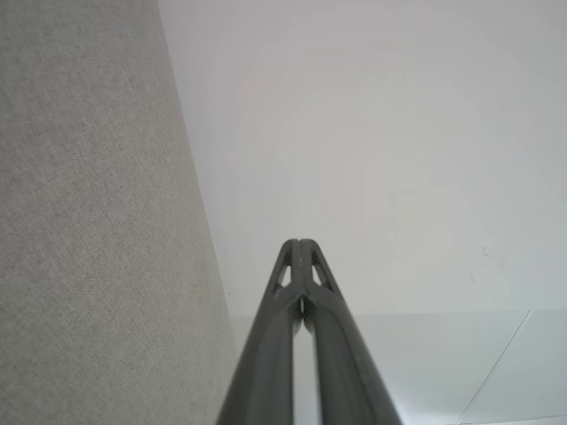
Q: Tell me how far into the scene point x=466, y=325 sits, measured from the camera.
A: Roughly 72.2 centimetres from the viewpoint.
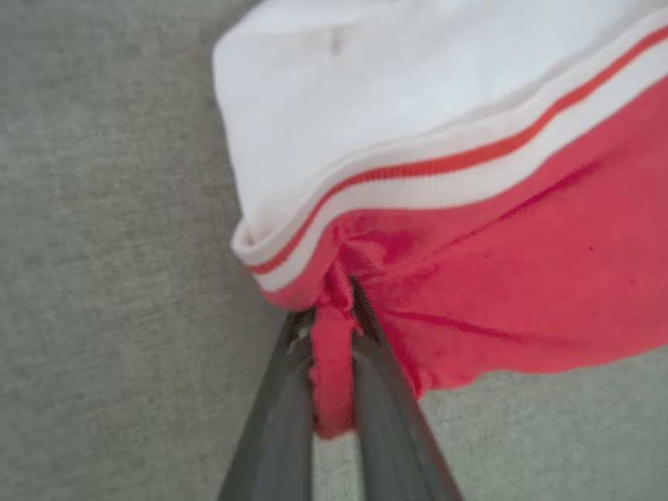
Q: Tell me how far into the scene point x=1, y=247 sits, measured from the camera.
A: Roughly 7.2 centimetres from the viewpoint.
